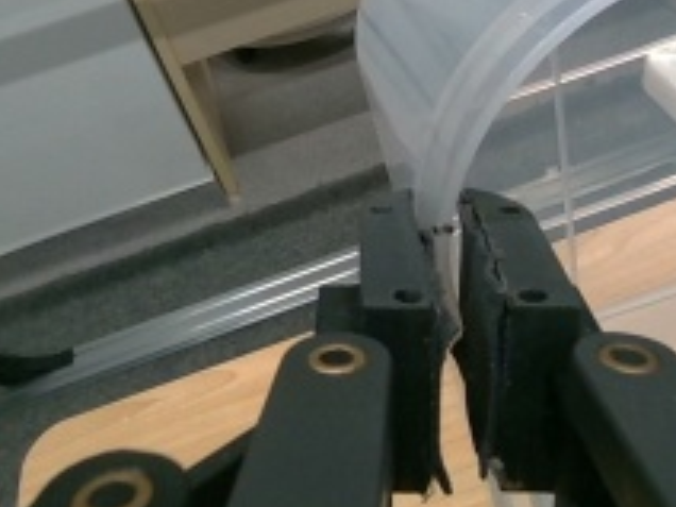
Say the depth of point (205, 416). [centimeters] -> 40 centimeters
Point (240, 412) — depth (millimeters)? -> 400 millimeters
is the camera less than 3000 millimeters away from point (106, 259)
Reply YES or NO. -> YES
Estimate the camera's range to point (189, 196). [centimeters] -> 146 centimeters
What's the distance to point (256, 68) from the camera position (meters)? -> 1.86 meters
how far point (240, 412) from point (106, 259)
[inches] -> 45 inches
